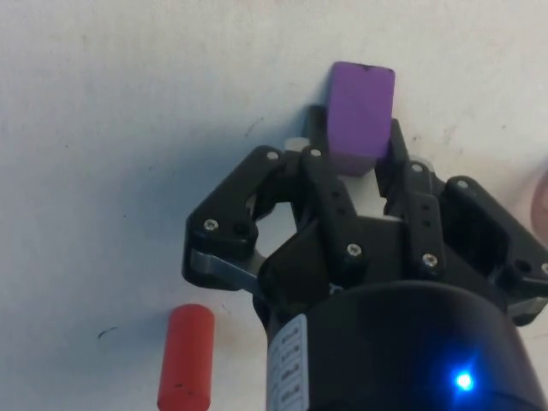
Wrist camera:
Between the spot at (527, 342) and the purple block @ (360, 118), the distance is 23.0 cm.
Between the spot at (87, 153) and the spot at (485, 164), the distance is 20.1 cm.
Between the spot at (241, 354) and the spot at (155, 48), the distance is 21.4 cm.
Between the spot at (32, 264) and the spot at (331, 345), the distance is 23.4 cm.
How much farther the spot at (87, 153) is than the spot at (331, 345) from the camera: 14.1 cm.
